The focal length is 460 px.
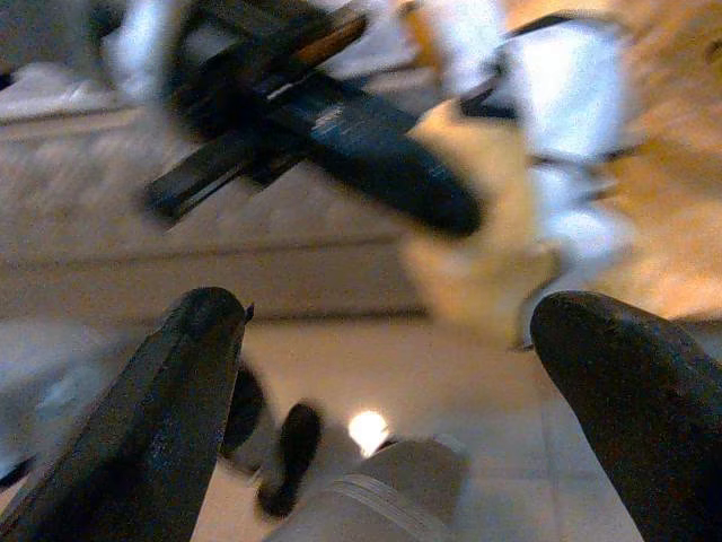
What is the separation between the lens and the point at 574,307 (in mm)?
87

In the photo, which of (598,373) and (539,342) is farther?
(539,342)

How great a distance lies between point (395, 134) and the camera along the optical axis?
0.458ft

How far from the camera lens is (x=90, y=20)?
0.482 feet

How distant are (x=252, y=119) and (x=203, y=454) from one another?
0.104m

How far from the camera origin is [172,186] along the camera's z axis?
0.128m

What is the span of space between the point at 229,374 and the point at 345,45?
0.121 metres

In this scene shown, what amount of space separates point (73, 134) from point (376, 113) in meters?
0.435

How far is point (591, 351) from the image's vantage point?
83 millimetres

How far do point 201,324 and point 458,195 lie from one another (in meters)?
0.088

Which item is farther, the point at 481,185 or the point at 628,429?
the point at 481,185

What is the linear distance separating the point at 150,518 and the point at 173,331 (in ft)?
0.092

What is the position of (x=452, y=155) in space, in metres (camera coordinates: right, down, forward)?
(0.028, -0.035, 0.138)

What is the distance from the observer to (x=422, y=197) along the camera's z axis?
0.142m

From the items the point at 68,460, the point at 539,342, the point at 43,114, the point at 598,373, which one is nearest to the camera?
the point at 68,460

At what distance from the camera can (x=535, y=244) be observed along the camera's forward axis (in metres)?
0.152

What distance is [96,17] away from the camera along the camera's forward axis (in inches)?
5.73

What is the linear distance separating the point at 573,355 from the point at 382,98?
0.101 meters

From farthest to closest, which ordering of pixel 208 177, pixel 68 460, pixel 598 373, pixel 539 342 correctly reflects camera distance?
pixel 208 177
pixel 539 342
pixel 598 373
pixel 68 460

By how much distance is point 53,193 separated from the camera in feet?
1.758

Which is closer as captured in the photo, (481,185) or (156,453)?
(156,453)

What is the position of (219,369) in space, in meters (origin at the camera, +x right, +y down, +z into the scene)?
(-0.026, 0.019, 0.086)

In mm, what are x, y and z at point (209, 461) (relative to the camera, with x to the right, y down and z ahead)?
(-27, 34, 81)
